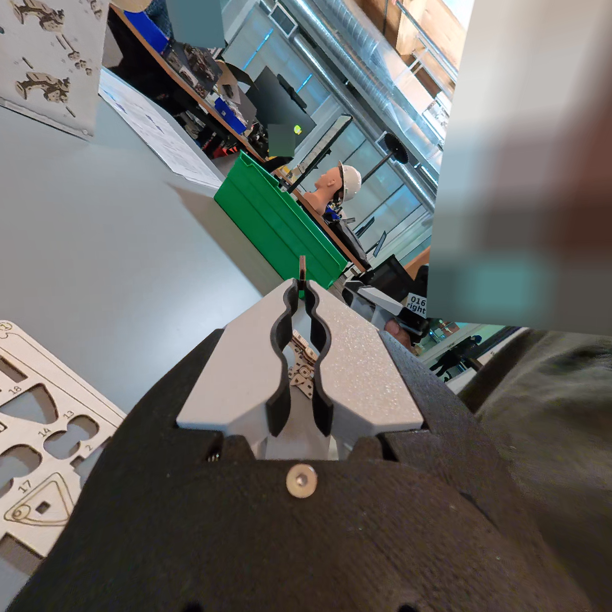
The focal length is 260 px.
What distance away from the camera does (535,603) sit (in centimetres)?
3.7

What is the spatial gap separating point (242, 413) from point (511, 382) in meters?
0.281

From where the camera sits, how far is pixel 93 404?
5.01 inches

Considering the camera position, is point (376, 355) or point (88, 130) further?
point (88, 130)

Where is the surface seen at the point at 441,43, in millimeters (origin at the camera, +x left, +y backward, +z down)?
(-1861, -3523, -3601)

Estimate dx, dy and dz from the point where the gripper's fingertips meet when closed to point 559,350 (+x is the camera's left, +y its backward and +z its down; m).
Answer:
(-0.224, -0.075, 0.054)

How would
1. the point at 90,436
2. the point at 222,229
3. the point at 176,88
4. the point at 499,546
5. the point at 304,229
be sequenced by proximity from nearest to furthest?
the point at 499,546
the point at 90,436
the point at 222,229
the point at 304,229
the point at 176,88

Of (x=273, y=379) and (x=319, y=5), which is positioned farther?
(x=319, y=5)

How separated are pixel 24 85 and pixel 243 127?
2.935m

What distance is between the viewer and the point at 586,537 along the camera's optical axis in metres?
0.144

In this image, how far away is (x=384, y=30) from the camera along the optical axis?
4.308m

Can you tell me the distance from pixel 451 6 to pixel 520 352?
11.596 feet

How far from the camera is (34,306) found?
0.454ft

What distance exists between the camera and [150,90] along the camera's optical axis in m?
2.105

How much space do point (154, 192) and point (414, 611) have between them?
1.344 feet

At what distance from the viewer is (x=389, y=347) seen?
3.47 inches

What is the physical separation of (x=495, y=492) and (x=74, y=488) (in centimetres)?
14.7

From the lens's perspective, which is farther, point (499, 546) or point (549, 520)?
point (549, 520)

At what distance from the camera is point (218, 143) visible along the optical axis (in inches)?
119.19

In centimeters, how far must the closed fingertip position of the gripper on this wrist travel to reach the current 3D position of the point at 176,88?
268.8

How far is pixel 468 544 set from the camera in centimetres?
4.3

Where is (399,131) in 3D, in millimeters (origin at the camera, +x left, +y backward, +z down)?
(-1733, -4741, -3216)

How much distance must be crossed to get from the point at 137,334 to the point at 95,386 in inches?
1.80

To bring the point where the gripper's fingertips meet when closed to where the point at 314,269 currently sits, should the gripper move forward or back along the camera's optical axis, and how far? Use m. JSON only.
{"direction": "forward", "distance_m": 0.328}

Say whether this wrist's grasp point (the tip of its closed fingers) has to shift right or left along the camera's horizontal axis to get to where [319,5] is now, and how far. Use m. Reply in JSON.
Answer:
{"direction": "right", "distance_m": 0.212}

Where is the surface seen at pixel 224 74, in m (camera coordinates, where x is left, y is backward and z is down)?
(0.719, -2.257, -2.036)

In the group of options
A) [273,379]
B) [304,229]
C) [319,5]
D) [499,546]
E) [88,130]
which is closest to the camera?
[499,546]
